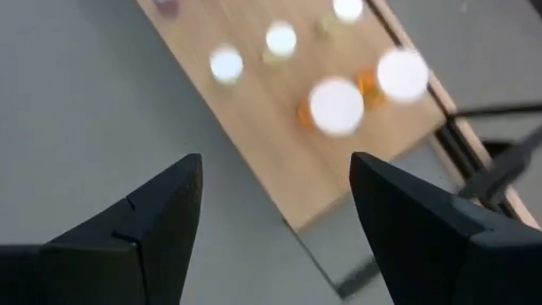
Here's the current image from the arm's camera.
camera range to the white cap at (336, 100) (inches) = 11.0
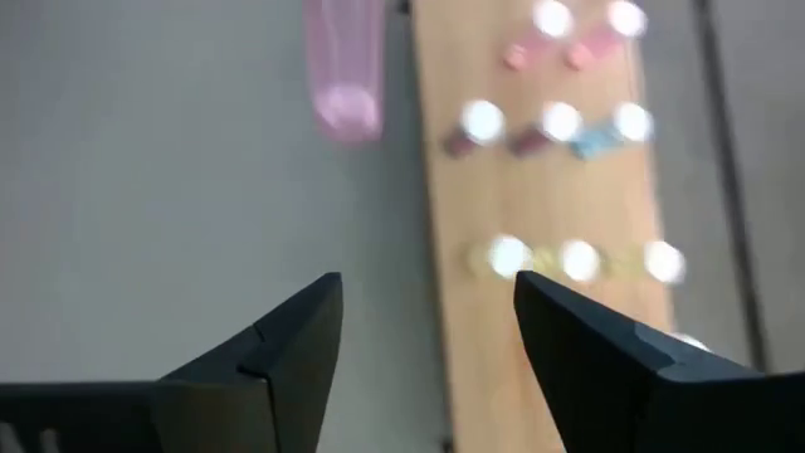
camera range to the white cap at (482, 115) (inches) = 10.5
